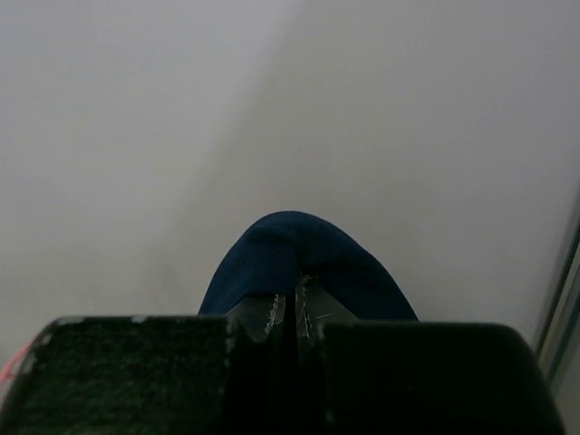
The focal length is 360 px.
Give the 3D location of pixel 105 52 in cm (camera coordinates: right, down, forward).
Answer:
(-15.7, -13.8, 30.4)

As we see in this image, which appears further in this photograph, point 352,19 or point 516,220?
point 516,220

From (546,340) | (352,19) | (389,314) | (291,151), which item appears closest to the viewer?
(389,314)

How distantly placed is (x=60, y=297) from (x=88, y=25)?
0.354 m

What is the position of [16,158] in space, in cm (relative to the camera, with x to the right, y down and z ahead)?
(-27.8, -5.5, 36.0)

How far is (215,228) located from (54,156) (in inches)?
7.02

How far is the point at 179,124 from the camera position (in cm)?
33.8

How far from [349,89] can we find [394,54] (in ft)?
0.154

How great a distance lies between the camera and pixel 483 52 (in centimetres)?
29.5

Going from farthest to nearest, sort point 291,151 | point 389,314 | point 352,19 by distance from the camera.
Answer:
point 291,151
point 352,19
point 389,314

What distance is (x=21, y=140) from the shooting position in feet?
1.148

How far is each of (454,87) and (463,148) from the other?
6.2 centimetres

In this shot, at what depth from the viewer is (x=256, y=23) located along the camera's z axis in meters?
0.290

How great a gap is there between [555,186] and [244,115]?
13.06 inches

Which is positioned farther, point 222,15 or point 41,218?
point 41,218

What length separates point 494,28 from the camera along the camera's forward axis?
285mm

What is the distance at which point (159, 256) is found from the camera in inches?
16.85

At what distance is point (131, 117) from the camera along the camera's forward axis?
0.335 m

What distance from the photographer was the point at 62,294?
1.537 feet

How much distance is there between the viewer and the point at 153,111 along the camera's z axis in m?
0.332

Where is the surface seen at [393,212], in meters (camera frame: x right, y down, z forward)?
(0.117, 0.000, 0.385)

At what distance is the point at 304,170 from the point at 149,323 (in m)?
0.330

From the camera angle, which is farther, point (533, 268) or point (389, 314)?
point (533, 268)
